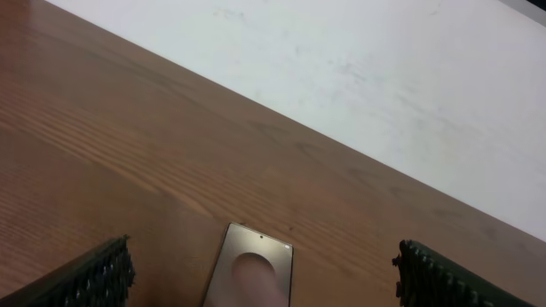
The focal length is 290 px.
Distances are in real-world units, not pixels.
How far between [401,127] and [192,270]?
20.26 inches

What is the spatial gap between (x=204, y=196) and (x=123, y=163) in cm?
9.7

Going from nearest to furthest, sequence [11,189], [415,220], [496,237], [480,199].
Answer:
[11,189]
[415,220]
[496,237]
[480,199]

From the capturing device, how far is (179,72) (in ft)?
1.879

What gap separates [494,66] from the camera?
526 mm

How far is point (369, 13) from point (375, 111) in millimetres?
187

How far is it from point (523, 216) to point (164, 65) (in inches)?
34.67

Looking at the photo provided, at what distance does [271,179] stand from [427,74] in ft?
1.234

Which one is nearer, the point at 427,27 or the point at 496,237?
the point at 427,27

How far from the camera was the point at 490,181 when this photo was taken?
645 mm

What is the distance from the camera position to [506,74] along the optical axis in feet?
1.744

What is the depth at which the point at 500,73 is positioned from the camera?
531 millimetres

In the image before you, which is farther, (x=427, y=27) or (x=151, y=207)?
(x=427, y=27)

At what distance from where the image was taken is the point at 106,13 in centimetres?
56.5

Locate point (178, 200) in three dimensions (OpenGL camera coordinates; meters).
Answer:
(-0.103, -0.052, -0.315)

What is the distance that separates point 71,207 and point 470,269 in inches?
21.84

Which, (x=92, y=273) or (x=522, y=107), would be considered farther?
(x=522, y=107)

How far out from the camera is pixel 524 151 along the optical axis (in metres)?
0.600

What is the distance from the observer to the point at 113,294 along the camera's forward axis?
86 mm

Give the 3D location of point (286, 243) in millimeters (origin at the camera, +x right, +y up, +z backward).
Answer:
(15, -102, -328)

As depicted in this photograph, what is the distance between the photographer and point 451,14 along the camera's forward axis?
49.5cm

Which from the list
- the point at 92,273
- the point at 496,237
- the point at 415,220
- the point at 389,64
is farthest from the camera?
the point at 496,237

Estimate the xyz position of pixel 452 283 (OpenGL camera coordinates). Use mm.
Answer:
(45, -33, -72)
